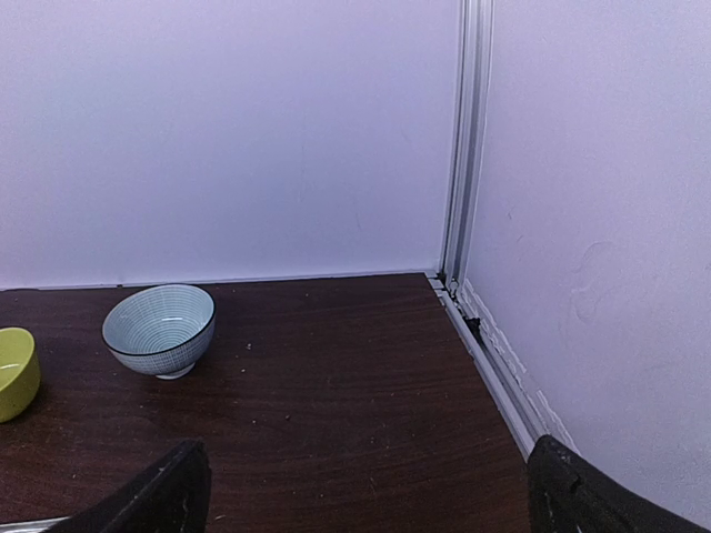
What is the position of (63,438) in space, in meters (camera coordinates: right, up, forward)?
(-0.257, -0.150, 0.231)

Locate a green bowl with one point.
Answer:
(13,372)

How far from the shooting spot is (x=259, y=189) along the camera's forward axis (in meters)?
0.454

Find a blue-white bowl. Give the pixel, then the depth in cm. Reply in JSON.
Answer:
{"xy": [159, 329], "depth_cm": 33.6}

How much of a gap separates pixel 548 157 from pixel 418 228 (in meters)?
0.225

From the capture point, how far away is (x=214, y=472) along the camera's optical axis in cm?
23.4

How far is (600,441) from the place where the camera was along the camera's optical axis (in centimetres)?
24.3

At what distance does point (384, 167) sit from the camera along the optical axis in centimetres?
46.5

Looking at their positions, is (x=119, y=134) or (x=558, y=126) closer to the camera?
(x=558, y=126)

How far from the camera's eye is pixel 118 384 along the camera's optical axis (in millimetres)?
297

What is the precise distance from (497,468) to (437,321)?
19.1cm

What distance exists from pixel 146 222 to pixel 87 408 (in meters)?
0.264

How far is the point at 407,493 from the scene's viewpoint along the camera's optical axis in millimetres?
227

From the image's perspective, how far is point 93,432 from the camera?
9.62 inches

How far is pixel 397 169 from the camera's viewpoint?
46.8cm

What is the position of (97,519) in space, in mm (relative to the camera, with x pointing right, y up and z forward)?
(-52, -50, 50)

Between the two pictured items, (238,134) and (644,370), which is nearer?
(644,370)

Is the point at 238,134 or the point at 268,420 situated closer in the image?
the point at 268,420

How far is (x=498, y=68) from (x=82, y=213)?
0.568m
